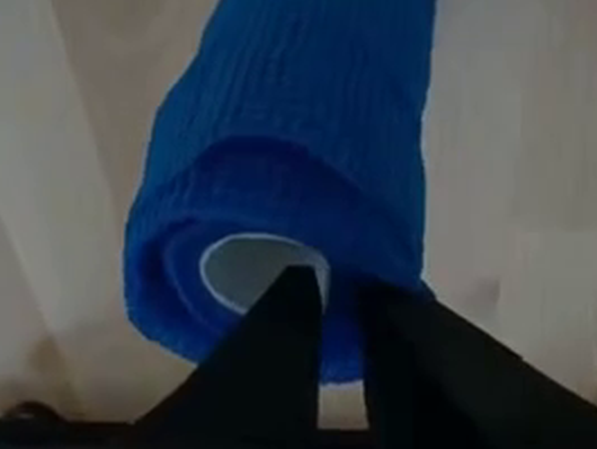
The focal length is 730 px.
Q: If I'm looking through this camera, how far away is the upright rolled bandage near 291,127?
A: Around 103mm.
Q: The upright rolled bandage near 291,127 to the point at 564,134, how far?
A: Around 131mm.
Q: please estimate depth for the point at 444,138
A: Around 212mm.
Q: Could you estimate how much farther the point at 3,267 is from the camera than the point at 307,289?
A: Around 168mm.
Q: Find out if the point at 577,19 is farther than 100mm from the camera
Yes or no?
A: Yes.
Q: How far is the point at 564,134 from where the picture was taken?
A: Around 209mm.
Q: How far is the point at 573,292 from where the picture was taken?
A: Around 251mm.
